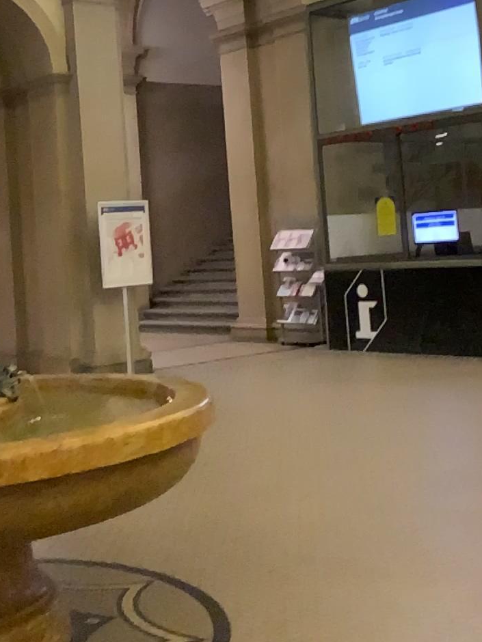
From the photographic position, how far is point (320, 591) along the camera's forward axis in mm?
4119

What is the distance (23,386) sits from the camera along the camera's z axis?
4072 millimetres

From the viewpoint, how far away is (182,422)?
3.48 meters

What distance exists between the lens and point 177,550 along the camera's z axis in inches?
183

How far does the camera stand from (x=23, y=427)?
337 centimetres
